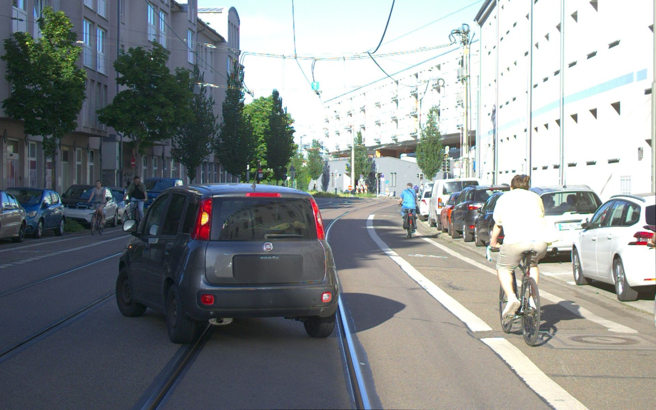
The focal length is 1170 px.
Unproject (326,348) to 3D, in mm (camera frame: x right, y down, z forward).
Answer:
(10, 1389, 11071)

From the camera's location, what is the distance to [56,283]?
17.6 m

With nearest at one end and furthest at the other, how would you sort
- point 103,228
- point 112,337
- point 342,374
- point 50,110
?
point 342,374 → point 112,337 → point 103,228 → point 50,110

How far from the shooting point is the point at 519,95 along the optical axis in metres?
52.8

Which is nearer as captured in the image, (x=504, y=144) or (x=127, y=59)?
(x=504, y=144)

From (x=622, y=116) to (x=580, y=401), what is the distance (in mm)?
23499

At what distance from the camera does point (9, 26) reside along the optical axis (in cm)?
4104

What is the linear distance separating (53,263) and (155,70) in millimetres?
33208

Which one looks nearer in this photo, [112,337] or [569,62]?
[112,337]

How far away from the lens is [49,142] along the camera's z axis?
49.5 metres

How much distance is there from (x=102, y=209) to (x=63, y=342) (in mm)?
26644

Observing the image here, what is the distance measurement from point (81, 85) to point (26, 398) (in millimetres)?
32647

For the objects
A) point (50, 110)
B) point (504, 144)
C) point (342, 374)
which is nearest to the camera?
point (342, 374)

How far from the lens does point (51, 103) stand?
39357 mm

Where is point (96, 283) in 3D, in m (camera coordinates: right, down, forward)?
(-3.49, 1.24, 17.82)

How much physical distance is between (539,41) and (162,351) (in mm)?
38505

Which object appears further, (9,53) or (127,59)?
(127,59)

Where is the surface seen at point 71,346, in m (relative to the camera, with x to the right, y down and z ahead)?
(-2.38, 1.35, 10.96)

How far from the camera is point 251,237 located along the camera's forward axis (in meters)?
10.7

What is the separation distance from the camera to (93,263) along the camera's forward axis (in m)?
22.1

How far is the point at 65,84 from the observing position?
3978 centimetres

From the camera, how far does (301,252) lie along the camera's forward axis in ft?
35.5

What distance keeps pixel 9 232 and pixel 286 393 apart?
869 inches
